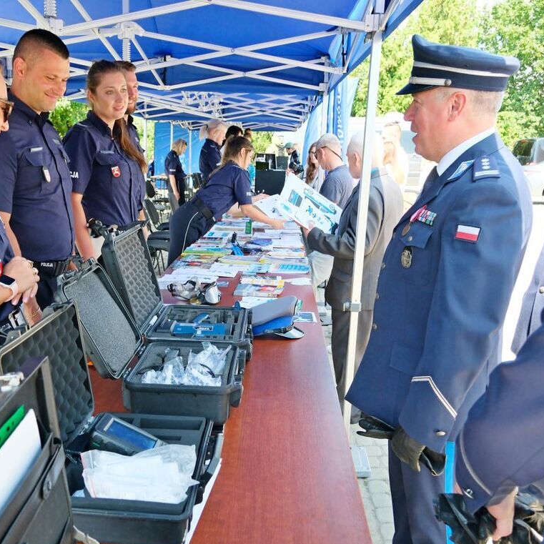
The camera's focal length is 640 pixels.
### what is distance of the rugged equipment case @ (77, 434) to the camera
(1) 0.33 m (2) 2.41 m (3) 1.24 m (4) 0.64 m
3

### what is distance of the foam padding insert @ (61, 364) to the camera
(1) 0.55 m (2) 0.36 m (3) 1.27 m (4) 0.84 m
3

### what is distance of the black electronic device @ (121, 437) to the camera
(1) 2.59 m (2) 0.26 m (3) 1.20 m (4) 0.56 m
3

### what is distance of the point at (430, 81) to the camera
(1) 0.57 m (2) 0.95 m (3) 0.35 m (4) 1.57 m
4

### what is distance of the plastic sealed bag @ (141, 474) to the camera
(1) 0.50 m (2) 4.98 m (3) 2.32 m (4) 1.08 m
4

